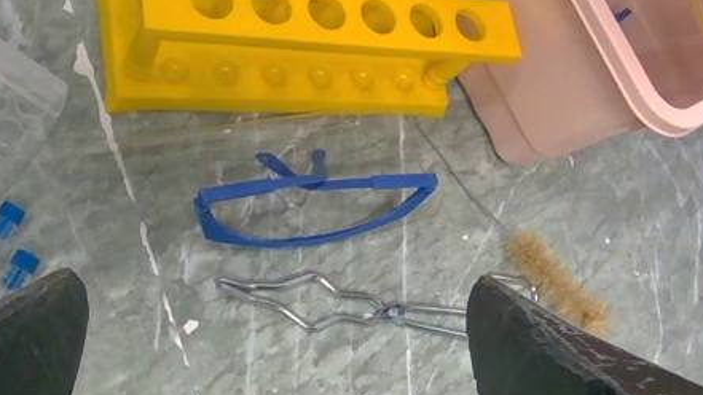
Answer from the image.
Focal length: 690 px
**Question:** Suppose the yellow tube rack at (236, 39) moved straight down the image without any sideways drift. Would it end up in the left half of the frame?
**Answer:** yes

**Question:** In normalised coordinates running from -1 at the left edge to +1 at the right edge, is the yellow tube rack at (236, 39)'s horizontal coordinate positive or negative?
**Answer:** negative

